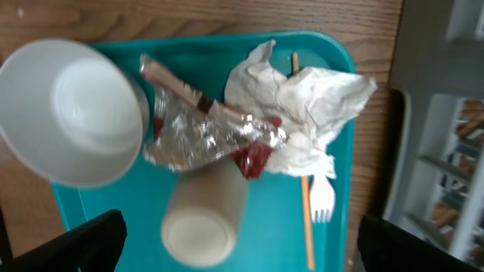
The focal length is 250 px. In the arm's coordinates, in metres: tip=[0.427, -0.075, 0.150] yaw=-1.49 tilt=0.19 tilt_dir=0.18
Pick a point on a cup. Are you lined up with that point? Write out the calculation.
Cup: at (200, 224)
Spot straight below the gripper: (244, 147)
Error right in the image: about -0.030 m
Error up in the image: about -0.051 m
Image right, in the arm's axes = (cos(yaw), sin(yaw)) = (cos(-1.49), sin(-1.49)) = (0.081, -0.997)
Image up, in the arm's axes = (-sin(yaw), cos(yaw)) = (0.997, 0.081)
Move = error right * image right + error up * image up = -0.030 * (0.081, -0.997) + (-0.051) * (0.997, 0.081) = (-0.053, 0.026) m
Target = tip + move = (0.427, -0.075) + (-0.053, 0.026) = (0.374, -0.049) m
Length of the move = sqrt((-0.053)^2 + 0.026^2) = 0.059 m
Lined up (within 0.02 m)? 0.059 >= 0.02, so no
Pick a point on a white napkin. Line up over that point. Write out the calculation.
White napkin: at (316, 99)
Spot straight below the gripper: (244, 147)
Error right in the image: about 0.059 m
Error up in the image: about 0.034 m
Image right, in the arm's axes = (cos(yaw), sin(yaw)) = (cos(-1.49), sin(-1.49)) = (0.081, -0.997)
Image up, in the arm's axes = (-sin(yaw), cos(yaw)) = (0.997, 0.081)
Move = error right * image right + error up * image up = 0.059 * (0.081, -0.997) + 0.034 * (0.997, 0.081) = (0.039, -0.056) m
Target = tip + move = (0.427, -0.075) + (0.039, -0.056) = (0.466, -0.131) m
Length of the move = sqrt(0.039^2 + (-0.056)^2) = 0.068 m
Already lined up (within 0.02 m)? 0.068 >= 0.02, so no
